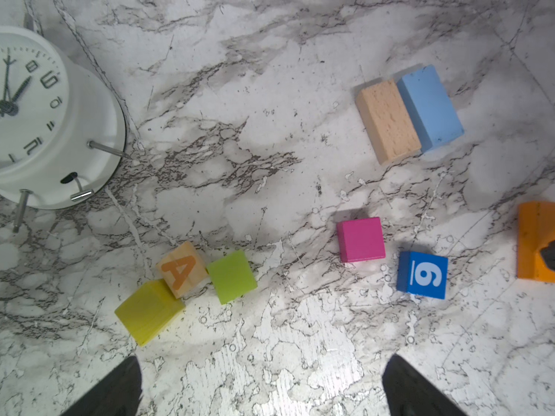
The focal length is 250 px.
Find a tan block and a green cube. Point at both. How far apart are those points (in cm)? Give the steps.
Tan block: pixel (380, 104), depth ≈ 20.1 cm
Green cube: pixel (231, 273), depth ≈ 18.8 cm
Difference across the image ≈ 17.2 cm
Depth difference = 20.1 - 18.8 = 1.3 cm
Distance = √(difference across the image² + depth difference²) = √(17.2² + 1.3²) = 17.2 cm
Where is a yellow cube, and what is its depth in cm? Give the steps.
Pixel: (151, 307)
Opposite edges: (133, 293), (164, 327)
Size in the image = √((164 - 133)² + (327 - 293)²) = 46 px
Real size ≈ 3.0 cm
Depth = focal length × real size / size in the image = 250 × 3.0 / 46 = 16.3 cm
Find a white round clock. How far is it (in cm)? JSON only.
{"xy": [13, 109], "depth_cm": 17.1}
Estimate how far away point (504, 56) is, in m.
0.22
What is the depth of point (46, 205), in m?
0.19
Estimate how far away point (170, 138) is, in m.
0.21
